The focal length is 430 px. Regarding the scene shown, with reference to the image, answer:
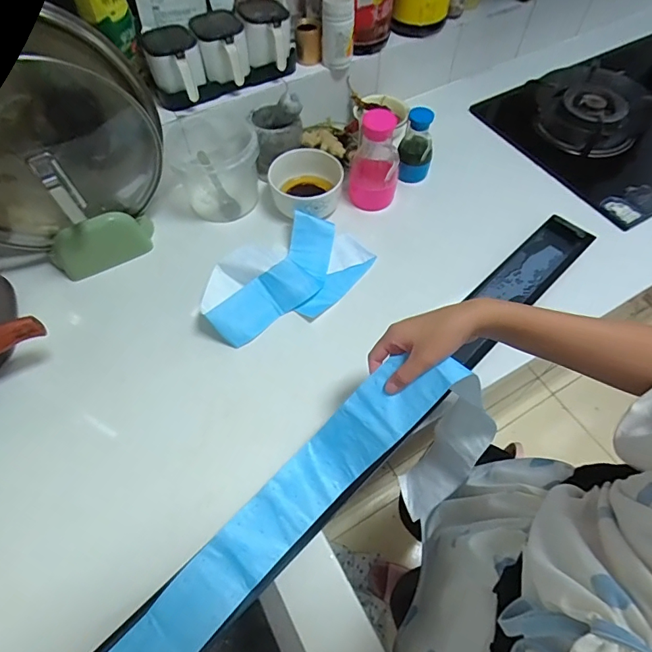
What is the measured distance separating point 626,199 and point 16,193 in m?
0.975

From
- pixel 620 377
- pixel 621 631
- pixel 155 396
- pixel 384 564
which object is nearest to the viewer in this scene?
pixel 621 631

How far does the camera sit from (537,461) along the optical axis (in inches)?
20.12

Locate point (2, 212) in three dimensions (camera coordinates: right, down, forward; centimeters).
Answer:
(-47.0, -16.5, 62.2)

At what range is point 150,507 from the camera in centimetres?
53.5

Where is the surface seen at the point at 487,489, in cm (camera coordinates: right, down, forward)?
(18.5, 18.7, 49.0)

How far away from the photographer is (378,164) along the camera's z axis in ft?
2.271

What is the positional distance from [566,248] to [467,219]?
0.218 m

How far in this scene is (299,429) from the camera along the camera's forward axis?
22.89 inches

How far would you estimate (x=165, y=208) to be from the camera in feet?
2.498

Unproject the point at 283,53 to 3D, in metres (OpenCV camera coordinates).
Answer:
(-0.070, -0.450, 0.705)

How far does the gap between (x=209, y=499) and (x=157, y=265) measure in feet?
1.478

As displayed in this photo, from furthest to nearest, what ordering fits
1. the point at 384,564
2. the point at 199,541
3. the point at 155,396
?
the point at 384,564 > the point at 155,396 > the point at 199,541

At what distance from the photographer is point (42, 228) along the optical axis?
657mm

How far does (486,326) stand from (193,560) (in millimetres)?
397

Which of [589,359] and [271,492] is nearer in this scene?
[589,359]

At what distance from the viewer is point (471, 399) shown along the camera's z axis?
481mm

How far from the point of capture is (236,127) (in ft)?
2.432

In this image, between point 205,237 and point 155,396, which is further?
point 205,237

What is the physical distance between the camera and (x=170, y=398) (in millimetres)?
605

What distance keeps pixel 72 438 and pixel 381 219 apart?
1.957 feet

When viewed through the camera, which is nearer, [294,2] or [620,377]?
[620,377]

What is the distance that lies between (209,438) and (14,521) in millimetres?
239
